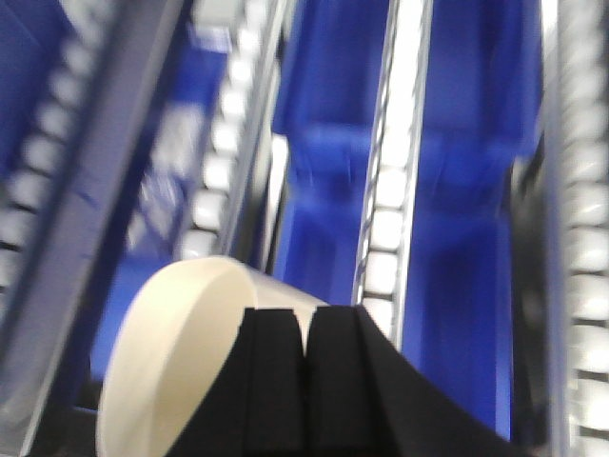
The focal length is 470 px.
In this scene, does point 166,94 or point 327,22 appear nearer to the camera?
point 166,94

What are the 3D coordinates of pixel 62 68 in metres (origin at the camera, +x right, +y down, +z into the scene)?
(-0.235, -0.141, 0.460)

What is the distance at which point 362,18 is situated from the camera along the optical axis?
0.805 m

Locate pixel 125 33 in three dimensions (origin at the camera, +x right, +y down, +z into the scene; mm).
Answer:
(-173, -174, 457)

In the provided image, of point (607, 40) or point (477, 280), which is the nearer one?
point (607, 40)

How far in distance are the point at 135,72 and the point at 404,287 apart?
307 mm

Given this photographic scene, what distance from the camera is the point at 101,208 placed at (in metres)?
0.391

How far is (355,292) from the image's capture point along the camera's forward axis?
36.9cm

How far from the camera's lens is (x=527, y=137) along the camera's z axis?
18.51 inches

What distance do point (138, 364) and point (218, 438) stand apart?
0.259 m

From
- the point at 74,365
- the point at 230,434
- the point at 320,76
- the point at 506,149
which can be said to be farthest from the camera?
the point at 320,76

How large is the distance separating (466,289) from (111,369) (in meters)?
0.630

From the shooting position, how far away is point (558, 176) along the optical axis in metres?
0.377

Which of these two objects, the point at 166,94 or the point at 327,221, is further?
the point at 327,221

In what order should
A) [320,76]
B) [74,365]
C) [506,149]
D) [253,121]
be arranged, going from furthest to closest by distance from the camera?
[320,76] → [506,149] → [253,121] → [74,365]

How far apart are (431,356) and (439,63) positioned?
1.673 feet

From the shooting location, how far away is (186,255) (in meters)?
0.401

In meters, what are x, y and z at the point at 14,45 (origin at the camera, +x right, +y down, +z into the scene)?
(-0.281, -0.164, 0.460)

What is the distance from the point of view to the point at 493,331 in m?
0.785

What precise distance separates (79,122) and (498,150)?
20.96 inches

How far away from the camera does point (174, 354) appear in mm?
302

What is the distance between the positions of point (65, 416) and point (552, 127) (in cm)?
43.7

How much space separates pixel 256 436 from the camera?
0.073 m
